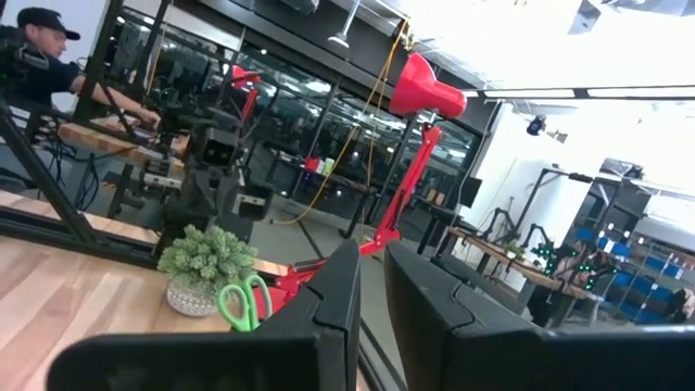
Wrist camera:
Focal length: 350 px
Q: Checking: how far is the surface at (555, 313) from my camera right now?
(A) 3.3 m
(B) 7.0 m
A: A
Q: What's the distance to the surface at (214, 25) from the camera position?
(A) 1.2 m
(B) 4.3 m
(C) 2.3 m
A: B
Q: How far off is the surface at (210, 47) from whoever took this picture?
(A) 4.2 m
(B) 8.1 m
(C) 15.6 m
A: A
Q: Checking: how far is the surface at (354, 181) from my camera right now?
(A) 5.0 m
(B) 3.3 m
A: A
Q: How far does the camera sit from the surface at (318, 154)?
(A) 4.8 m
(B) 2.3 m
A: A
